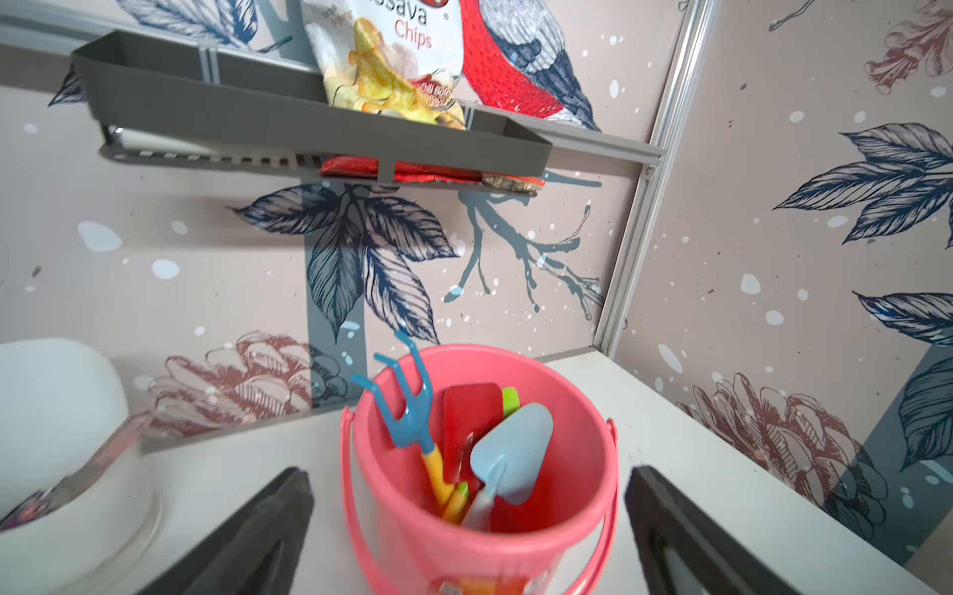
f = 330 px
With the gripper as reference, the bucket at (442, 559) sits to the left.
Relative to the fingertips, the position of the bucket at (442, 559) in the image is lower.
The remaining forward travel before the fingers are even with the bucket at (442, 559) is 0.047 m.
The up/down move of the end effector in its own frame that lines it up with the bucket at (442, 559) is 0.134 m down.
